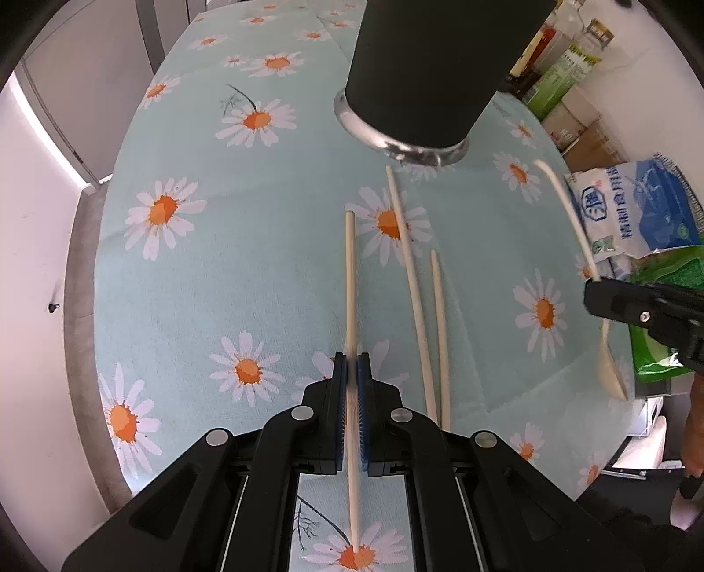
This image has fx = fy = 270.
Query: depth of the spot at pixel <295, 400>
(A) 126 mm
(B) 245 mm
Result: A
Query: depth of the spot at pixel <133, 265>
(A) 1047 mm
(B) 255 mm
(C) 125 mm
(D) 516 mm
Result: C
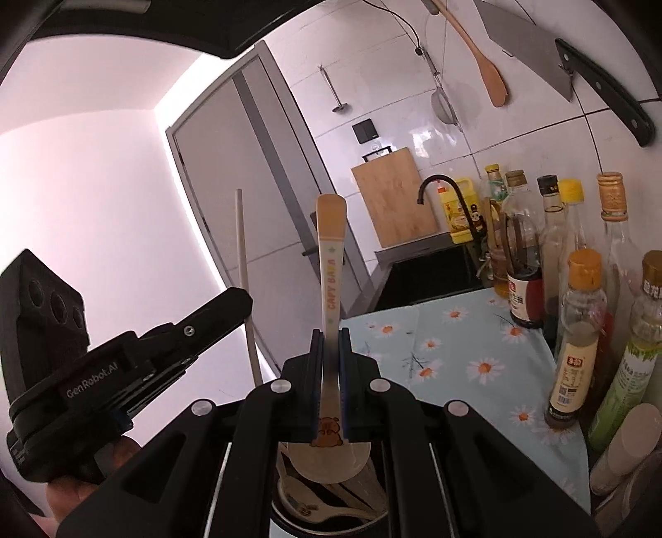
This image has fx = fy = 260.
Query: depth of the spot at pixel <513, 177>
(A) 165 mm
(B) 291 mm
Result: B
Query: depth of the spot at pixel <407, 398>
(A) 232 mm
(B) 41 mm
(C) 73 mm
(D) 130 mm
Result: C
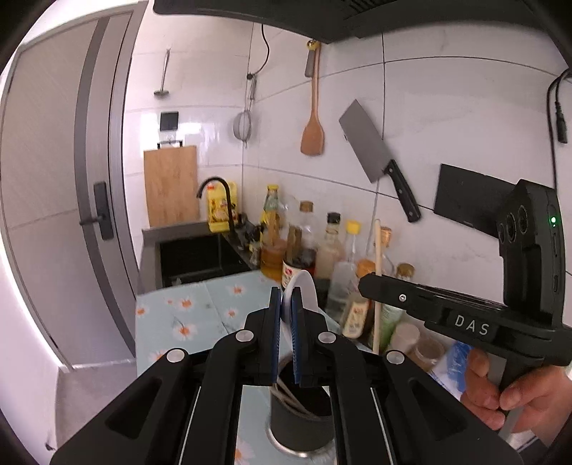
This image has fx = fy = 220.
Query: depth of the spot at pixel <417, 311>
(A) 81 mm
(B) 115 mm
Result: B
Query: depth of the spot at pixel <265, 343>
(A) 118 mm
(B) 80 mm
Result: B
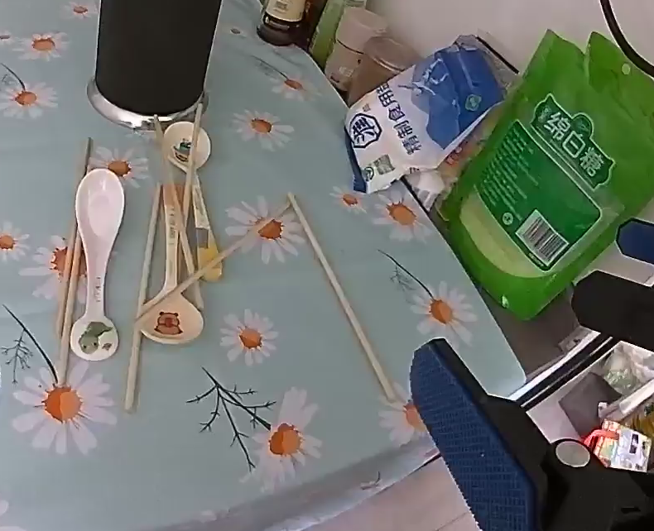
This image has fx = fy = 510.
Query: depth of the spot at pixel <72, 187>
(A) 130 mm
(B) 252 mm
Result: B
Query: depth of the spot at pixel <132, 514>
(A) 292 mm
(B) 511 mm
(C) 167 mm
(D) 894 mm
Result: C
